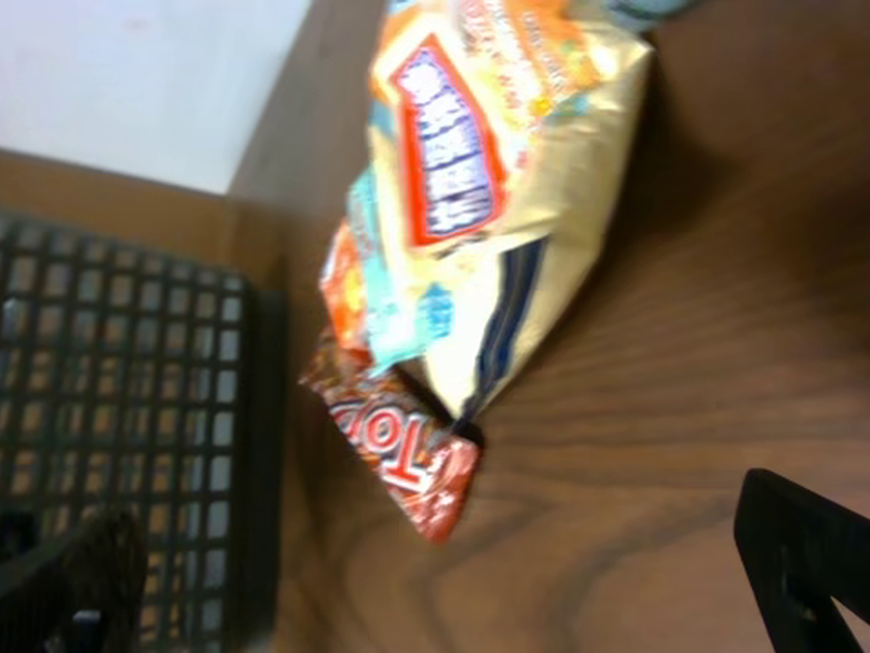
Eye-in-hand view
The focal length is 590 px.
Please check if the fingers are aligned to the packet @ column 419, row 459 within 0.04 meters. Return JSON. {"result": false}
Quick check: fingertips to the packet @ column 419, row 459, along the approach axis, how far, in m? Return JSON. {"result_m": 0.147}
